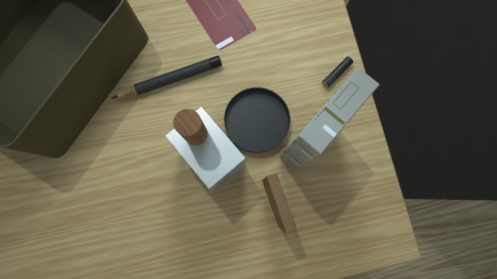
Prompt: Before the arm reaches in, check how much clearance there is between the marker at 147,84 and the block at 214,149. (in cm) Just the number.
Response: 5.9

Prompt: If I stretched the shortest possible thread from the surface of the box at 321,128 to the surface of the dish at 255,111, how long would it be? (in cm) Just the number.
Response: 0.9

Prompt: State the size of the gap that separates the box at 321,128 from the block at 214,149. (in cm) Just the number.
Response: 3.9

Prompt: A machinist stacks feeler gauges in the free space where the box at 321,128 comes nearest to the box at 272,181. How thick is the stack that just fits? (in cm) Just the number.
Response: 2.4

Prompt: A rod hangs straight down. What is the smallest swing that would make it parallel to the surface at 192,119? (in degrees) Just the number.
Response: 90

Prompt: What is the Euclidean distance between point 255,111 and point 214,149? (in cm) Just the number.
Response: 9.9

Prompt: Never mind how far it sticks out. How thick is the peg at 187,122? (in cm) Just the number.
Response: 2.1

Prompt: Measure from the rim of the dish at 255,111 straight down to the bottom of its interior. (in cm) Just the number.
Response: 1.0

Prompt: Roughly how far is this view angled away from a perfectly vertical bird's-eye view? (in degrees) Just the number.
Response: 10

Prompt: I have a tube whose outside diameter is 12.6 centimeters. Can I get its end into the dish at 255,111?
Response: no

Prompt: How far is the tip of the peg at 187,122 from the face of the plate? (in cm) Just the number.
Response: 4.6

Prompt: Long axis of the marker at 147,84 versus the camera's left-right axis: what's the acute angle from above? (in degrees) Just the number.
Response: 21

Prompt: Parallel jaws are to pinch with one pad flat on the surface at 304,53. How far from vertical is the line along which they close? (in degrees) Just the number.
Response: 0

